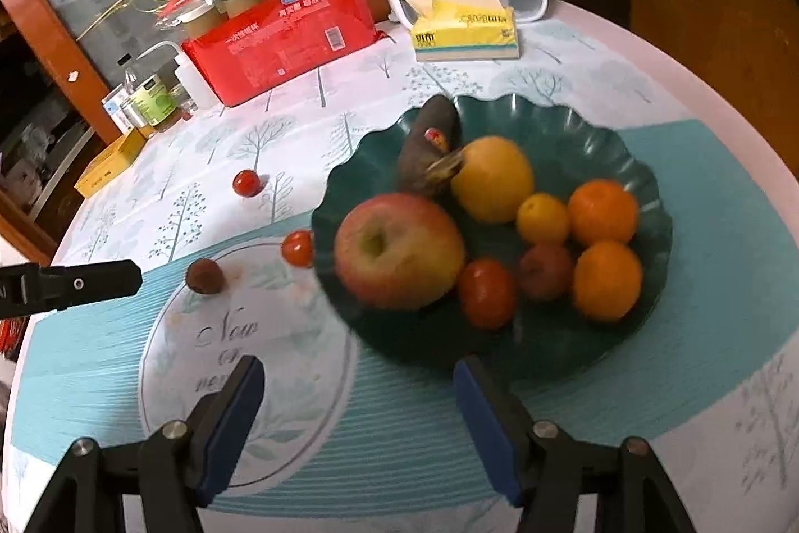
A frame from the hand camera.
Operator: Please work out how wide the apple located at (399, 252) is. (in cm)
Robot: ~6.4 cm
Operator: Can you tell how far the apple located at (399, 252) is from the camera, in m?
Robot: ~0.158 m
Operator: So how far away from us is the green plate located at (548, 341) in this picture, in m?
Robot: ~0.152 m
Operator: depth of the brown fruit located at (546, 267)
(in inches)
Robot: ~6.2 in
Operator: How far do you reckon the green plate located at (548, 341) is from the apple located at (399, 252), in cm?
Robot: ~8.9 cm
